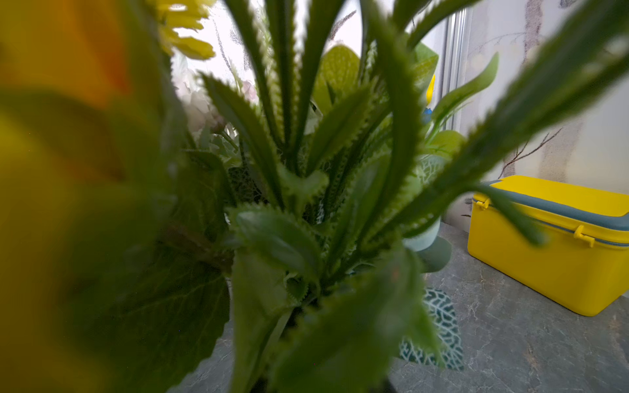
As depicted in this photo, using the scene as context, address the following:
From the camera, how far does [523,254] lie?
0.406m

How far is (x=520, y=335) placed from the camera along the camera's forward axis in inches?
12.62

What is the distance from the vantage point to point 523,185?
1.500 feet

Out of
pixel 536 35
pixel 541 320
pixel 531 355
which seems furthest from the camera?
pixel 536 35

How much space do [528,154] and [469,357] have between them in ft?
1.479

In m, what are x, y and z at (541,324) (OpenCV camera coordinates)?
(0.338, 0.186, 0.335)

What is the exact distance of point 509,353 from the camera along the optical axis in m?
0.299

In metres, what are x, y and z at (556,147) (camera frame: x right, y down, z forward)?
(0.498, -0.092, 0.461)

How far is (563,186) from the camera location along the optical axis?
0.428m

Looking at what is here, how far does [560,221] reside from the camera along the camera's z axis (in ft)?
1.131

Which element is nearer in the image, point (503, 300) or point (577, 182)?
point (503, 300)

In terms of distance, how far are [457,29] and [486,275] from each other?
562 millimetres

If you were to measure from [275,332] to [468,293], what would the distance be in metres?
0.453

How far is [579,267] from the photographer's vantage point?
336 mm

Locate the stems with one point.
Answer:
(284, 102)

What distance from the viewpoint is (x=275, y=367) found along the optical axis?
6.1cm

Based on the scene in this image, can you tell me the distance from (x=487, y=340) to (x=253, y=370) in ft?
1.305

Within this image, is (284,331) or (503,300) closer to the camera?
(284,331)
